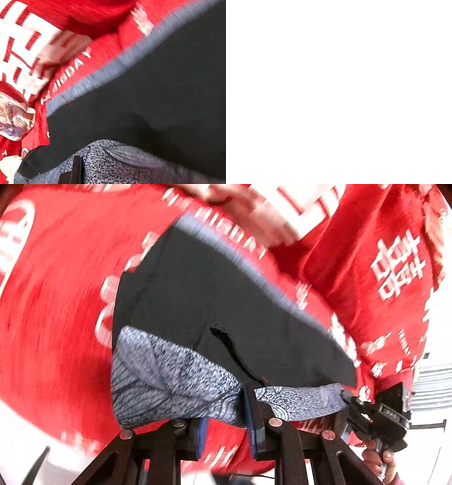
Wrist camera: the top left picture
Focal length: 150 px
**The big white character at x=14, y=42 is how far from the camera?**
Around 0.335 m

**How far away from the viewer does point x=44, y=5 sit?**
Around 0.266 m

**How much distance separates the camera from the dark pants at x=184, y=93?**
Around 0.186 m

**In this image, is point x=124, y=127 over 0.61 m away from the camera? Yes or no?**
No

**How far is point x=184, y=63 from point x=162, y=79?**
Around 0.043 m

